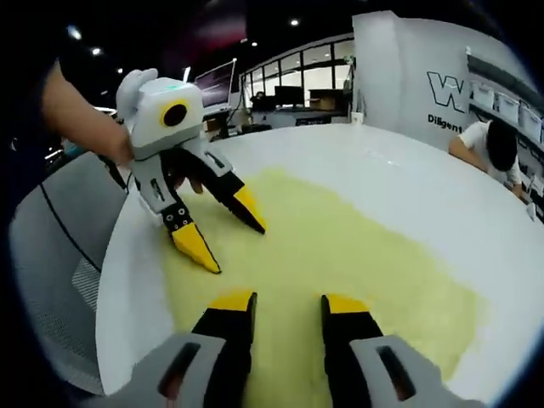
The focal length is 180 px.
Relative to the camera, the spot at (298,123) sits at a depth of 2.25 m.
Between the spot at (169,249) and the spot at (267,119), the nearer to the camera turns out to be the spot at (169,249).
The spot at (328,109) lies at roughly 2.31 m from the camera.
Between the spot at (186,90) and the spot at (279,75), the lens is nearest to the spot at (186,90).
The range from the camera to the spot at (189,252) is 0.14 m.
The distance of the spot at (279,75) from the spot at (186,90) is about 5.68 m.
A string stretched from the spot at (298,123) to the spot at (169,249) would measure 2.44 m.
